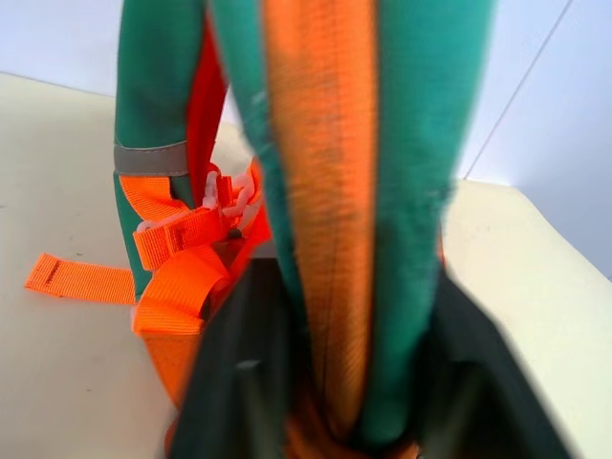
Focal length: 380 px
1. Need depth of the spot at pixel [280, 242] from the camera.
approximately 6.2 cm
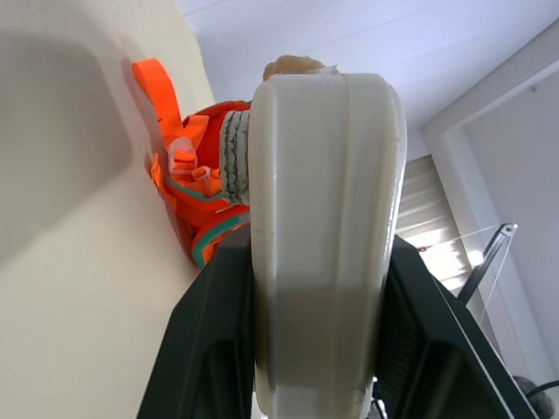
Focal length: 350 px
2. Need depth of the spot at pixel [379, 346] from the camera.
approximately 7.0 cm
